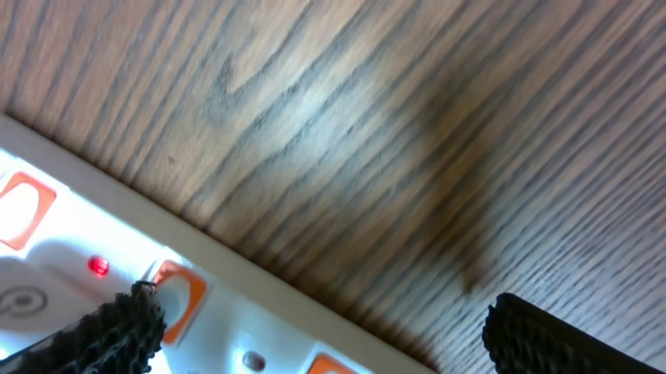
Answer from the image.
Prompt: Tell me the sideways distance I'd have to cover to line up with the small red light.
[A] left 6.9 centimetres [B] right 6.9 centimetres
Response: A

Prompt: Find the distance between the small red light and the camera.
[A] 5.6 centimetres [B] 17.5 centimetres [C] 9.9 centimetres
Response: C

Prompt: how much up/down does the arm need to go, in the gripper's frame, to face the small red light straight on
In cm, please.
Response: Up 0.9 centimetres.

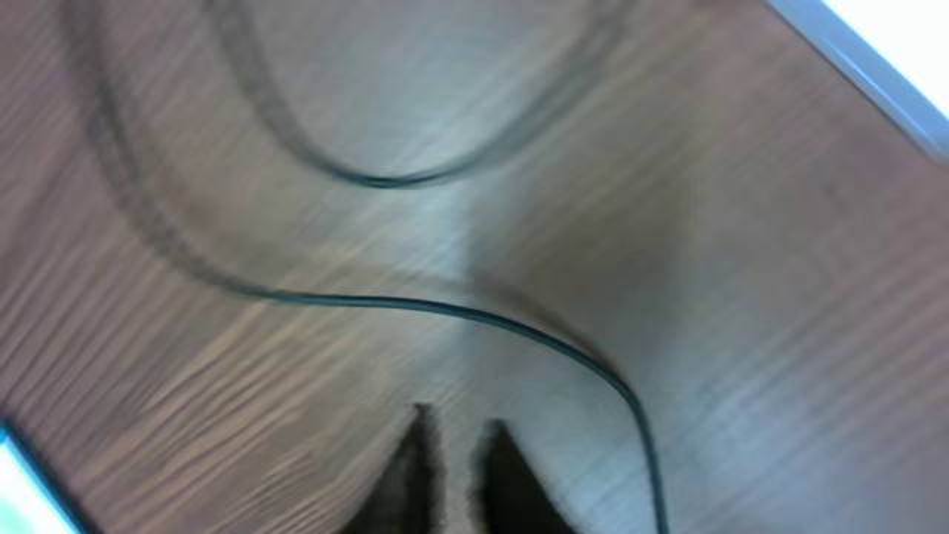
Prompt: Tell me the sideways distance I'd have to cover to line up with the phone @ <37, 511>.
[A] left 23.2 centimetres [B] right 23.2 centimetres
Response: A

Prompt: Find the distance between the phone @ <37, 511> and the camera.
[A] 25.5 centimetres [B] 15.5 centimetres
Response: A

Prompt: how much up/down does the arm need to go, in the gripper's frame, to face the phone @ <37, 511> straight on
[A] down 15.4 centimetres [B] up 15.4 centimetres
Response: A

